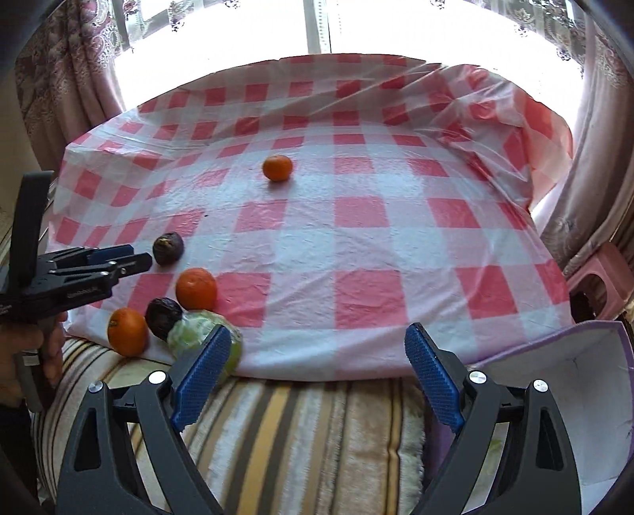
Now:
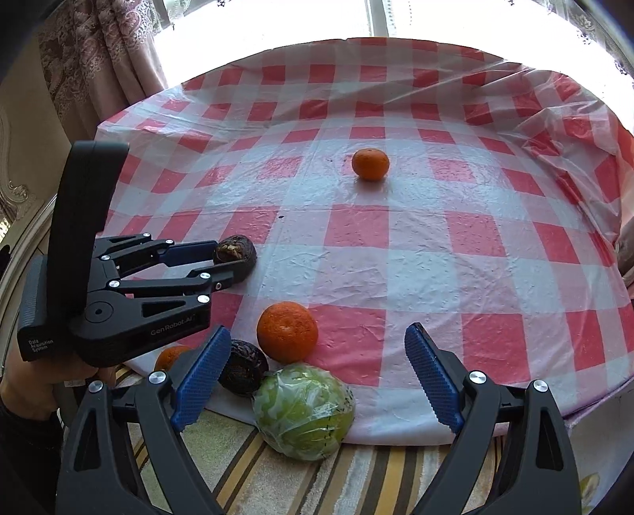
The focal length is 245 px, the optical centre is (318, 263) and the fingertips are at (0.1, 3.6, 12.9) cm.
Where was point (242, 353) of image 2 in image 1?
[164, 304]
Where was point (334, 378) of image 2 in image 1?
[228, 322]
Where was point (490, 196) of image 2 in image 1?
[384, 182]
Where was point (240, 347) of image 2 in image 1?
[163, 300]
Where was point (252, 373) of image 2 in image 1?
[171, 319]
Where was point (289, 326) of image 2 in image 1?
[193, 282]
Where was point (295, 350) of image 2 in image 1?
[197, 297]
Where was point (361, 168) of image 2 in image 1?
[268, 172]
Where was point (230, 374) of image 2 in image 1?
[158, 323]
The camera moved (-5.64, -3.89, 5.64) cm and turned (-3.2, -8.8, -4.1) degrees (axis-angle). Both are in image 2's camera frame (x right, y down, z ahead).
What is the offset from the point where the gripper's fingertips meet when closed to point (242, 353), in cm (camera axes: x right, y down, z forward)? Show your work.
Same point in image 1: (164, 304)
Lens distortion: noticeable, but triangulation still works here
Corrected for the turn = (164, 304) rotated by (3.2, 8.8, 4.1) degrees = (211, 279)
Parallax in y = 279 − 353 = -74 px
Pixels from centre = 279 − 263 = 16 px
Depth = (focal length × move down − pixels from centre × move ahead) ÷ parallax = (245 × (-3.89) − 16 × 5.64) ÷ (-74) = (-953.05 − 90.24) ÷ (-74) = -1043.29 ÷ (-74) = 14.1 cm
Right of the camera ≈ -4.8 cm
Down from the camera ≈ 5.6 cm
Offset = (right, down, depth) − fingertips = (-4.8, 5.6, 14.1) − (0.1, 3.6, 12.9) = (-4.9, 2.0, 1.2) cm
Between the fingers? no
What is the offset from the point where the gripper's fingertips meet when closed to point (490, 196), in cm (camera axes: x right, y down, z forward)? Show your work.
Same point in image 1: (384, 182)
Lens distortion: too large to triangulate
Depth by eye ≈ 22.2 cm
Right of the camera ≈ 19.7 cm
Down from the camera ≈ -7.7 cm
Offset = (right, down, depth) − fingertips = (19.7, -7.7, 22.2) − (0.1, 3.6, 12.9) = (19.6, -11.3, 9.3) cm
Between the fingers? no
